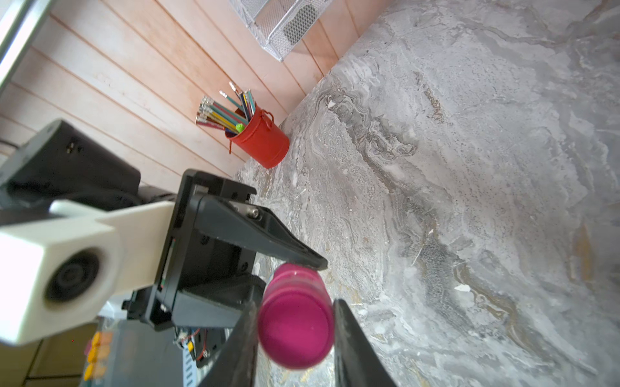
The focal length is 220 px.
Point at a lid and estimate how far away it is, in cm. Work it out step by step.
Position in the image: (294, 331)
Opposite edges: (258, 316), (334, 316)
Size in pixels = 334 − 258 = 76 px
Real size ≈ 3.0 cm
Depth = focal length × real size / size in pixels = 220 × 3.0 / 76 = 8.7 cm
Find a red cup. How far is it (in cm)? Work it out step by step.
Position in the image: (260, 140)
Opposite edges: (248, 124), (280, 161)
Size in pixels = √((280 − 248)² + (161 − 124)²) = 49 px
Real size ≈ 10.9 cm
Depth = focal length × real size / size in pixels = 220 × 10.9 / 49 = 48.9 cm
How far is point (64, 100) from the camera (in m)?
0.445
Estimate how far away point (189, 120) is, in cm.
55.3
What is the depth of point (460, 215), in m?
0.255
